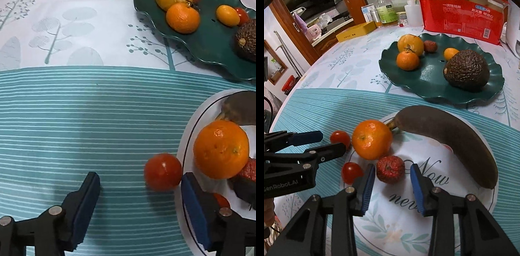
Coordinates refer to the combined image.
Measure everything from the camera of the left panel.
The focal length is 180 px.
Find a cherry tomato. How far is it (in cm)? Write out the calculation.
Pixel: (162, 172)
Edge pixels: (143, 172), (182, 172)
Size in pixels = 182 - 143 = 39 px
Actual size ≈ 2.6 cm
Distance = focal length × actual size / size in pixels = 180 × 2.6 / 39 = 12.0 cm
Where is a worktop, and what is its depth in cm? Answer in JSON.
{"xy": [22, 123], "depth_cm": 13.2}
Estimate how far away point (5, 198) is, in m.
0.110
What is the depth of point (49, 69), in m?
0.152
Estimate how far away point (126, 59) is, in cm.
16.8
